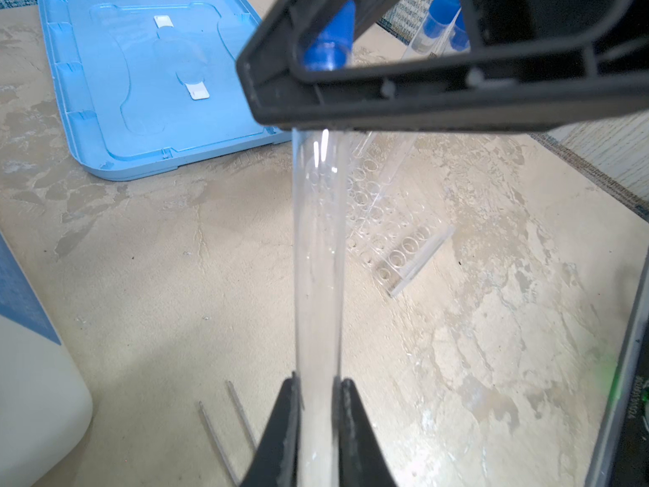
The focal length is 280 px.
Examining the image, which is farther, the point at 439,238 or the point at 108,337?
the point at 439,238

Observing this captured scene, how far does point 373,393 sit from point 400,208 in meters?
0.169

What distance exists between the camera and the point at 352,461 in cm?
6.3

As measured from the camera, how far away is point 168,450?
0.170m

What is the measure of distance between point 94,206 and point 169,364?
141mm

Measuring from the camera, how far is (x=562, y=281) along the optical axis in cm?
29.4

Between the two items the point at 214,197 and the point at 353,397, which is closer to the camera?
the point at 353,397

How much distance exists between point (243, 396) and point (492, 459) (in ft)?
0.587

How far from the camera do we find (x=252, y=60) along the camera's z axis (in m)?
0.063

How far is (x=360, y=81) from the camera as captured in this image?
58 mm

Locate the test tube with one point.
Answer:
[319,253]

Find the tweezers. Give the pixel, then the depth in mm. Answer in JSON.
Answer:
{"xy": [216, 438], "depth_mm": 177}

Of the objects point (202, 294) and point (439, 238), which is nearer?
point (202, 294)

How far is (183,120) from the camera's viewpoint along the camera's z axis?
28.6 centimetres

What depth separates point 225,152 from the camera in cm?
27.7

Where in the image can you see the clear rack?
(388, 236)

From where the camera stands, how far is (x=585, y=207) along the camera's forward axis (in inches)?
14.22

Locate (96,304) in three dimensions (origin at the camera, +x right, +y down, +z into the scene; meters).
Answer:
(-0.160, 0.040, 0.198)

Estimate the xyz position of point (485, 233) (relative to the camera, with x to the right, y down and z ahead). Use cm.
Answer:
(17.4, -1.1, 30.5)

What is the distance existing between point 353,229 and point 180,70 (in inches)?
10.49
